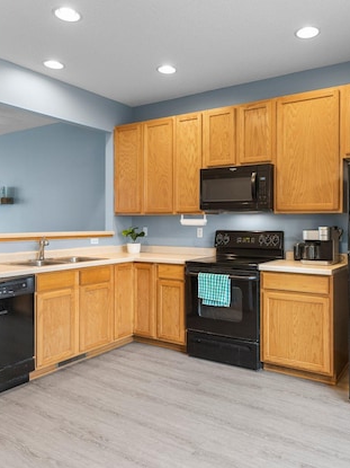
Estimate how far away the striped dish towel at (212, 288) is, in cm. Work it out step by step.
Edges: (214, 273), (214, 307)
True span: about 29.2 cm
Apparent span = 307 - 273 = 34 px
Focal length: about 400 px
Depth = focal length * true span / apparent span = 400 * 29.2 / 34 = 343.5 cm
